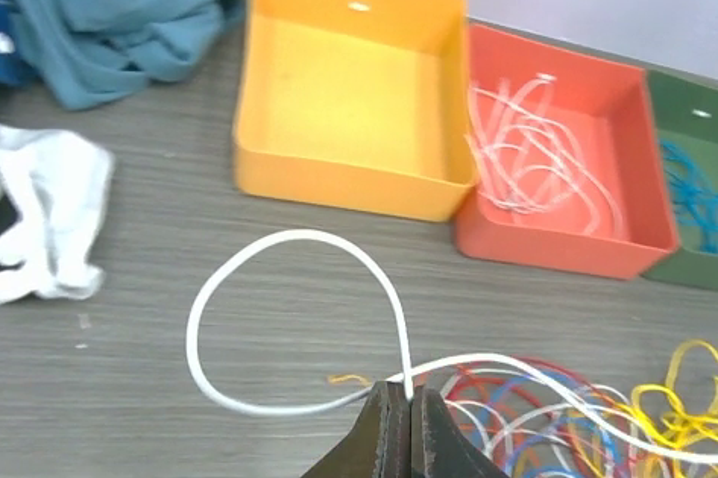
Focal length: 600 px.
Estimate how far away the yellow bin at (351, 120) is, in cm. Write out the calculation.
Real size ~ 18.8 cm
Edge pixels: (243, 76), (465, 101)
Size in pixels = sqrt((465 - 243)**2 + (101 - 76)**2) = 223 px
Distance = focal length * real size / size in pixels = 600 * 18.8 / 223 = 50.6 cm
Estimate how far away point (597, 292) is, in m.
0.53
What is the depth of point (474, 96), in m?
0.57
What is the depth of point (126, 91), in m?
0.45
